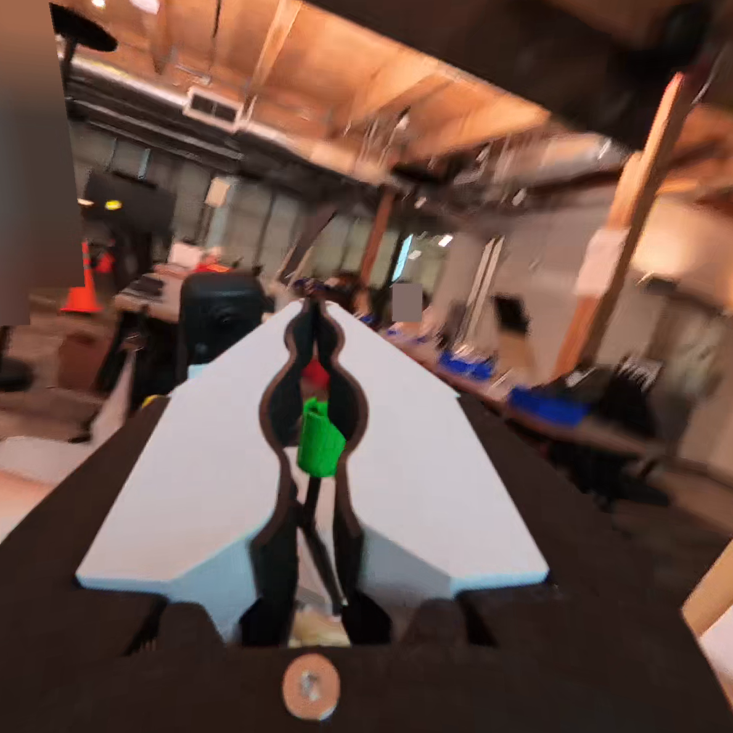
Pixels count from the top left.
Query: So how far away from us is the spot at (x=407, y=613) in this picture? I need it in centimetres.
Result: 7.3 centimeters.
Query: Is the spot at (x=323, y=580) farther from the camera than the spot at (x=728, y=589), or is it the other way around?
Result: The spot at (x=728, y=589).
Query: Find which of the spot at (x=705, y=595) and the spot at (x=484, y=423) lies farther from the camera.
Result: The spot at (x=705, y=595).
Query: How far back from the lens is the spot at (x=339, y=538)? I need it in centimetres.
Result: 7.8 centimeters.
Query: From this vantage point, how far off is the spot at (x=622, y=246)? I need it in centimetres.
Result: 352.2 centimeters.
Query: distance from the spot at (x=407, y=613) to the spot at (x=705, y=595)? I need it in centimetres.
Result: 45.8 centimeters.
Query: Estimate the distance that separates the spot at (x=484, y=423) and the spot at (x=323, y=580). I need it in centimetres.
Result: 10.5 centimeters.
